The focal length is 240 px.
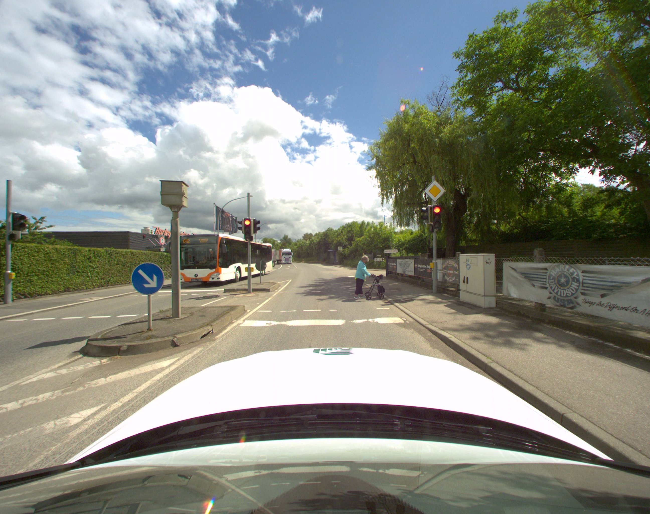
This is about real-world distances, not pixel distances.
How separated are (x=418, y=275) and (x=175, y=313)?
9.51 m

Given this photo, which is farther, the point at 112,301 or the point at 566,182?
the point at 566,182

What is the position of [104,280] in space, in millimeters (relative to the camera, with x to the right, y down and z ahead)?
(-11545, 1255, 12475)

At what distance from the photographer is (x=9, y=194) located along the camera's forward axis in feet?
27.5

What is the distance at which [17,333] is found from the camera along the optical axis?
5327 millimetres

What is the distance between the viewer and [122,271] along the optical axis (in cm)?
1359

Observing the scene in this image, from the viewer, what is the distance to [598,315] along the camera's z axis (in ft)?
12.5

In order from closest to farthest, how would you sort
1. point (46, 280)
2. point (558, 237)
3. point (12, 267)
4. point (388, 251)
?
point (12, 267) < point (46, 280) < point (558, 237) < point (388, 251)

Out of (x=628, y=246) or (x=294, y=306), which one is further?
(x=628, y=246)

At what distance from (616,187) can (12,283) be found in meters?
26.7

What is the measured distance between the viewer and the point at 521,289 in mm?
5397

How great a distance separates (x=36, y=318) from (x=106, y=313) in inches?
61.2

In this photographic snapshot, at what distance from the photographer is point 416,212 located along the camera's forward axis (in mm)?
18172

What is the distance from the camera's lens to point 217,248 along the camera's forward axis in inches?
534

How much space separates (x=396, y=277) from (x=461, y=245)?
30.0 feet

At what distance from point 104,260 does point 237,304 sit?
9.74 metres

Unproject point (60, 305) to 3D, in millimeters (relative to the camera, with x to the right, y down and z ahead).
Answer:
(-9286, 1698, 8397)

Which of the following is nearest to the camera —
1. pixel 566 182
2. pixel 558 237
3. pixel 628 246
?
pixel 628 246

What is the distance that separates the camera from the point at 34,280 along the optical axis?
30.7ft

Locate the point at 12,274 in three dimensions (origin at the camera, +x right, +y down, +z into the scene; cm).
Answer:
(-1095, 66, 840)

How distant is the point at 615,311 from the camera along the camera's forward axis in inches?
143

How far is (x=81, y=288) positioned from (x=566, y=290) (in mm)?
17180

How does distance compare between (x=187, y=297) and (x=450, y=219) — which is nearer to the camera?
(x=187, y=297)
